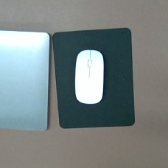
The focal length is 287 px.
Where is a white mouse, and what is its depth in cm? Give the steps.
Pixel: (90, 77)
Edges: (89, 49), (89, 104)
Span in pixels = 104 - 49 = 55 px
Real span ~ 11.3 cm
Depth = focal length * real span / span in pixels = 287 * 11.3 / 55 = 59.0 cm
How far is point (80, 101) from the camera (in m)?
0.599
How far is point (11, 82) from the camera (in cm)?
61.0
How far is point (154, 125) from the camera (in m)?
0.617
